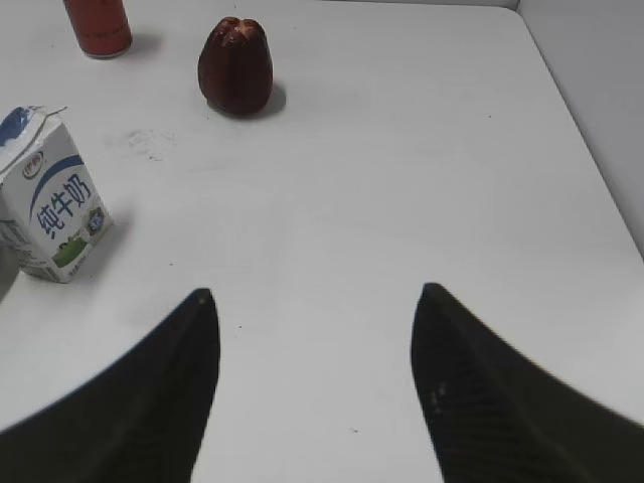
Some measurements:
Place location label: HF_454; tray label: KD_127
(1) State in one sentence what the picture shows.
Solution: The picture shows a gripper's two dark fingers over a mostly empty white table with a milk carton, a dark red fruit-like object and part of a red cylinder on it.
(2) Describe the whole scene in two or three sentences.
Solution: A white tabletop is seen from above, with a blue and white milk carton lying at the left edge and a shiny dark red, fruit-like object near the top. Part of a red cylindrical object shows in the top left corner. Two dark, blurry gripper fingers reach in from the bottom, and most of the table is empty.
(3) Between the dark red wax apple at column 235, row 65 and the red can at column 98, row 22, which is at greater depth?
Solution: The red can.
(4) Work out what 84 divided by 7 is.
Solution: 12
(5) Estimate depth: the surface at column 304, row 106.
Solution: 17.7 inches.
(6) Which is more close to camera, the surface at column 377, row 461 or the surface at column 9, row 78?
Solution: The surface at column 377, row 461.
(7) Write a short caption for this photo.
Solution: Milk carton and dark red fruit on a white table
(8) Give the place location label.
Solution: The place location label is HF_454.
